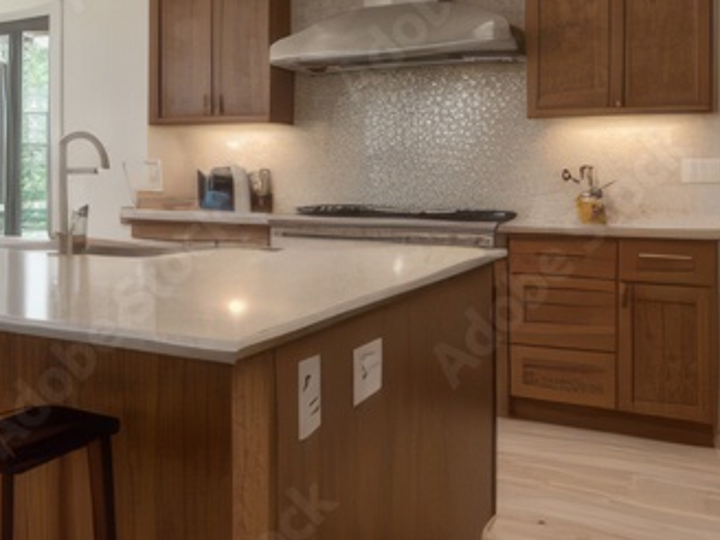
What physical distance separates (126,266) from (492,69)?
270cm

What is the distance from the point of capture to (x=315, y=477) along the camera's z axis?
5.44 feet

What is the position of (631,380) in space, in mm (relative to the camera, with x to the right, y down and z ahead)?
(1188, 465, 3879)

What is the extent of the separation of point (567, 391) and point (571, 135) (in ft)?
4.18

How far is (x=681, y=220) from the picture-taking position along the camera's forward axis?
3997 millimetres

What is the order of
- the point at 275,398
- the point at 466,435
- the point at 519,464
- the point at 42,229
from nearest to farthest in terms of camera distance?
the point at 275,398, the point at 466,435, the point at 519,464, the point at 42,229

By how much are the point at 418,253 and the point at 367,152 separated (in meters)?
2.25

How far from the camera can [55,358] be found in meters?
2.01

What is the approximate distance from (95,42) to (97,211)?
1141mm

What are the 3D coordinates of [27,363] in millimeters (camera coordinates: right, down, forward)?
(-825, 219, 2053)

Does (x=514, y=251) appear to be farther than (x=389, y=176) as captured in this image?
No

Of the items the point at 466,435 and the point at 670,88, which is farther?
the point at 670,88

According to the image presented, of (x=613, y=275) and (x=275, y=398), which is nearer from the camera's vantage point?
(x=275, y=398)

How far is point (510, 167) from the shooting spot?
443 cm

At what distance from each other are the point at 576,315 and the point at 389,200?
130 centimetres

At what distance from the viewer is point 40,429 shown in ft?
5.66

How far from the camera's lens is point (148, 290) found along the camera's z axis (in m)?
1.89

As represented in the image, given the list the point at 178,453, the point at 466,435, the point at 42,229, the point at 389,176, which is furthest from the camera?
the point at 42,229

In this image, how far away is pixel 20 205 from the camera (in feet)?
20.1

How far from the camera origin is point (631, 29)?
3.86 metres

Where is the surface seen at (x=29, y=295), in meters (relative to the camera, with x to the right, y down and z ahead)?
(-0.73, 0.05, 1.82)

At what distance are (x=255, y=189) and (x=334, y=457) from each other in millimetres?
3485

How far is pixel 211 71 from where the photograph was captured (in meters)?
4.91
